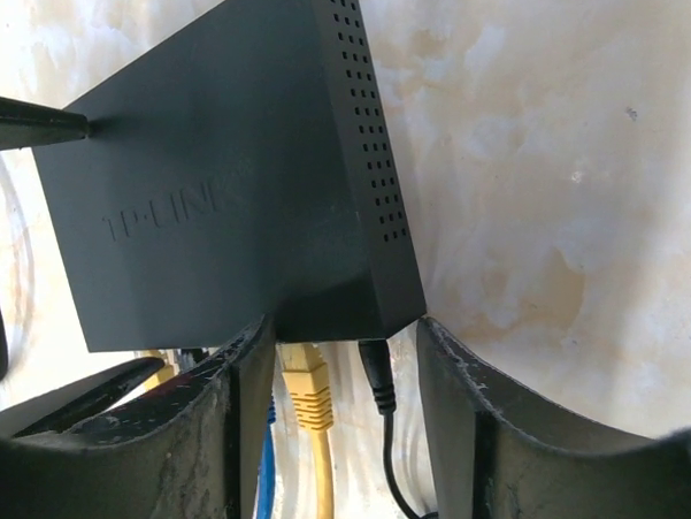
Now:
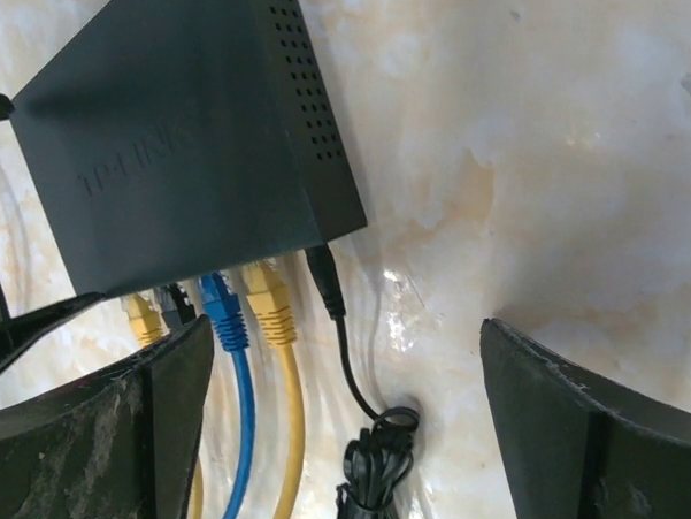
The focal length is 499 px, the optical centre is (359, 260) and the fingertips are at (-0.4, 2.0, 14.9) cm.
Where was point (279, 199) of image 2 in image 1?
[338, 281]
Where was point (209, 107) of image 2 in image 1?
[265, 171]
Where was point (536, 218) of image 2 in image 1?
[632, 334]
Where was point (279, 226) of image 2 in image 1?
[335, 311]
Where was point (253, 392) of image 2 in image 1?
[274, 461]
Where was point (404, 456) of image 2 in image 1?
out of view
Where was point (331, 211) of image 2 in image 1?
[394, 300]
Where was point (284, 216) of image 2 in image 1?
[341, 301]
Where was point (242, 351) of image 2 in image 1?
[268, 426]
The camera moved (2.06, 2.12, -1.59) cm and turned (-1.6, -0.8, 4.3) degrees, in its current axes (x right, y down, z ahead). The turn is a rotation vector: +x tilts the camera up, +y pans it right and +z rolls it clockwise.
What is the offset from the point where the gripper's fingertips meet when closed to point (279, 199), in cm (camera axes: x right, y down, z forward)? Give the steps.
In image 1: (338, 281)
Lens distortion: small
Without the rotation = (338, 281) rotated by (1.6, 0.8, -4.3) degrees = (346, 268)
Disparity in y = 268 - 199 = 69 px
Pixels from centre = 268 - 260 = 8 px
Depth = (focal length * move down - pixels from centre * move ahead) / disparity = (499 * 2.12 - 8 * (-1.59)) / 69 = (1057.88 - (-12.72)) / 69 = 1070.6 / 69 = 15.5 cm
Right of the camera = (x - centre x) * depth / focal length = (279 - 359) * 15.5 / 499 = -2.5 cm
Down from the camera = (y - centre y) * depth / focal length = (199 - 260) * 15.5 / 499 = -1.9 cm
Offset = (right, down, depth) - fingertips = (-2.5, -1.9, 15.5) - (-0.4, 2.0, 14.9) = (-2.1, -3.9, 0.6) cm
Would closing now pinch that exact spot? no
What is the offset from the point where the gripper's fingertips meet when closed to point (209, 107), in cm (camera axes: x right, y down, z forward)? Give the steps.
In image 1: (265, 171)
Lens distortion: small
Without the rotation = (265, 171) rotated by (1.6, 0.8, -4.3) degrees = (265, 164)
Disparity in y = 164 - 107 = 57 px
Pixels from centre = 164 - 260 = -96 px
Depth = (focal length * move down - pixels from centre * move ahead) / disparity = (499 * 2.12 - (-96) * (-1.59)) / 57 = (1057.88 - 152.64) / 57 = 905.24 / 57 = 15.9 cm
Right of the camera = (x - centre x) * depth / focal length = (209 - 359) * 15.9 / 499 = -4.8 cm
Down from the camera = (y - centre y) * depth / focal length = (107 - 260) * 15.9 / 499 = -4.9 cm
Offset = (right, down, depth) - fingertips = (-4.8, -4.9, 15.9) - (-0.4, 2.0, 14.9) = (-4.4, -6.9, 1.0) cm
Would closing now pinch that exact spot? no
